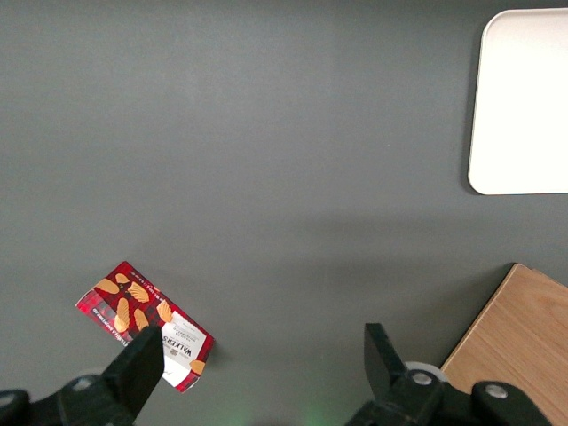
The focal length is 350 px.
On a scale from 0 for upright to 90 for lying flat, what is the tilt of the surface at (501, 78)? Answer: Around 89°.
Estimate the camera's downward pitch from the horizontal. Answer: Around 76°.
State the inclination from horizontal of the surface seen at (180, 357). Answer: Around 83°.
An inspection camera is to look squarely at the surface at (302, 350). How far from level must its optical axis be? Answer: Around 90°.
